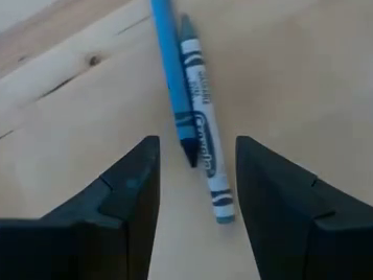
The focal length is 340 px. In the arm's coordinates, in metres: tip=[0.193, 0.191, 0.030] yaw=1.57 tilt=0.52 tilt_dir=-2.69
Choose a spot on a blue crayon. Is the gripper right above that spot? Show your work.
Blue crayon: at (170, 50)
Where the gripper would land: (215, 148)
Error right in the picture ~ -0.019 m
Error up in the picture ~ 0.043 m
Picture right, in the arm's axes = (cos(yaw), sin(yaw)) = (cos(1.57), sin(1.57)) = (0.001, 1.000)
Picture up, in the arm's axes = (-sin(yaw), cos(yaw)) = (-1.000, 0.001)
Move = error right * picture right + error up * picture up = -0.019 * (0.001, 1.000) + 0.043 * (-1.000, 0.001) = (-0.043, -0.019) m
Goal = tip + move = (0.193, 0.191) + (-0.043, -0.019) = (0.150, 0.172) m
Distance to move = sqrt((-0.043)**2 + (-0.019)**2) = 0.047 m
Lined up (within 0.02 m)? 0.047 >= 0.02, so no
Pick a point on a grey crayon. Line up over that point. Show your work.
Grey crayon: at (202, 118)
Where the gripper would land: (215, 148)
Error right in the picture ~ -0.006 m
Error up in the picture ~ 0.013 m
Picture right, in the arm's axes = (cos(yaw), sin(yaw)) = (cos(1.57), sin(1.57)) = (0.001, 1.000)
Picture up, in the arm's axes = (-sin(yaw), cos(yaw)) = (-1.000, 0.001)
Move = error right * picture right + error up * picture up = -0.006 * (0.001, 1.000) + 0.013 * (-1.000, 0.001) = (-0.013, -0.006) m
Goal = tip + move = (0.193, 0.191) + (-0.013, -0.006) = (0.180, 0.185) m
Distance to move = sqrt((-0.013)**2 + (-0.006)**2) = 0.014 m
Lined up already (within 0.02 m)? 0.014 < 0.02, so yes
